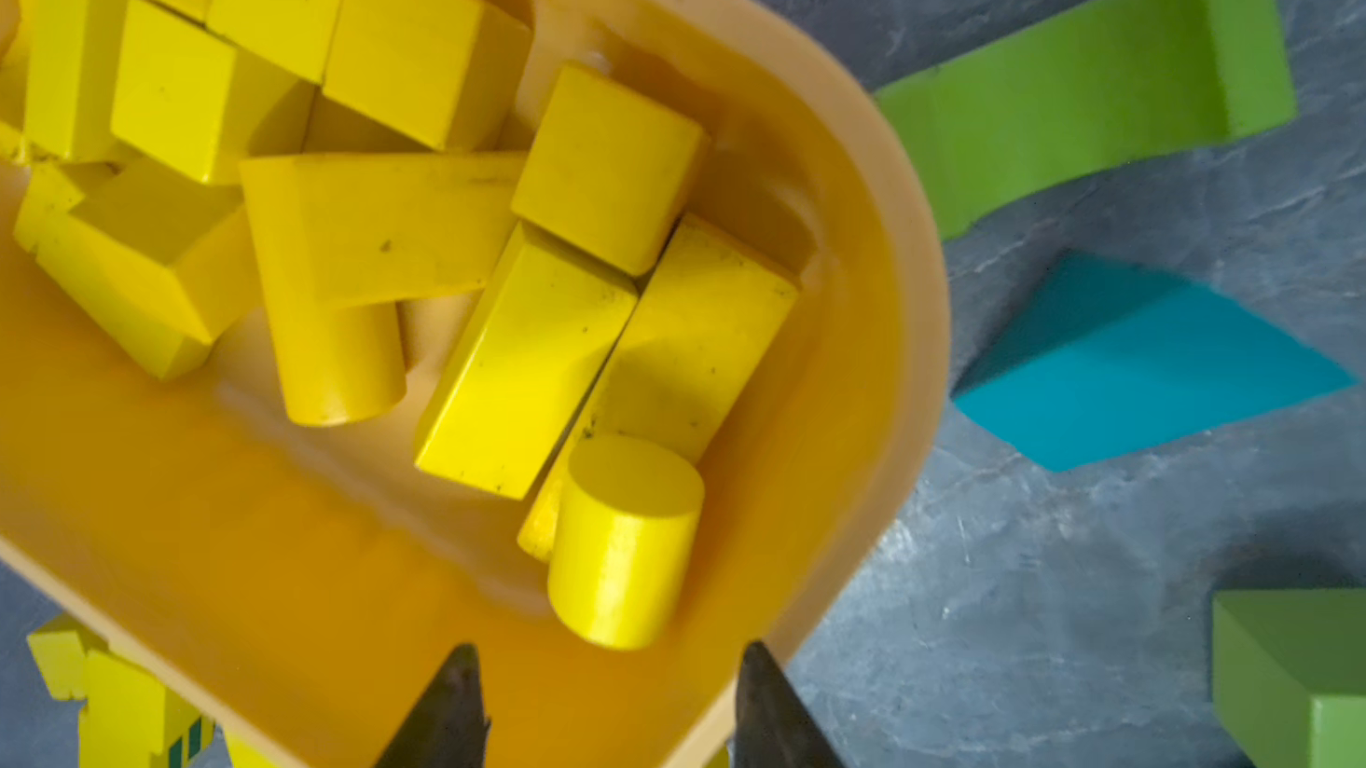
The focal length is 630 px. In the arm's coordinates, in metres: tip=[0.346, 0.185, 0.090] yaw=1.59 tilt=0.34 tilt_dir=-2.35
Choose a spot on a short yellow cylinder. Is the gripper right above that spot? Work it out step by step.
Short yellow cylinder: at (624, 540)
Where the gripper would land: (643, 566)
Offset right in the image ≈ -0.004 m
Offset up in the image ≈ 0.005 m
Image right, in the arm's axes = (cos(yaw), sin(yaw)) = (cos(1.59), sin(1.59)) = (-0.019, 1.000)
Image up, in the arm's axes = (-sin(yaw), cos(yaw)) = (-1.000, -0.019)
Move = offset right × image right + offset up × image up = -0.004 × (-0.019, 1.000) + 0.005 × (-1.000, -0.019) = (-0.005, -0.004) m
Goal = tip + move = (0.346, 0.185) + (-0.005, -0.004) = (0.341, 0.181) m
Distance to move = √((-0.005)² + (-0.004)²) = 0.006 m
Lined up (within 0.02 m)? 0.006 < 0.02, so yes
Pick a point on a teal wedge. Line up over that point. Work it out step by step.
Teal wedge: at (1137, 365)
Where the gripper would land: (643, 566)
Offset right in the image ≈ 0.086 m
Offset up in the image ≈ 0.039 m
Image right, in the arm's axes = (cos(yaw), sin(yaw)) = (cos(1.59), sin(1.59)) = (-0.019, 1.000)
Image up, in the arm's axes = (-sin(yaw), cos(yaw)) = (-1.000, -0.019)
Move = offset right × image right + offset up × image up = 0.086 × (-0.019, 1.000) + 0.039 × (-1.000, -0.019) = (-0.041, 0.085) m
Goal = tip + move = (0.346, 0.185) + (-0.041, 0.085) = (0.305, 0.270) m
Distance to move = √((-0.041)² + 0.085²) = 0.094 m
Lined up already (within 0.02 m)? 0.094 ≥ 0.02, so no
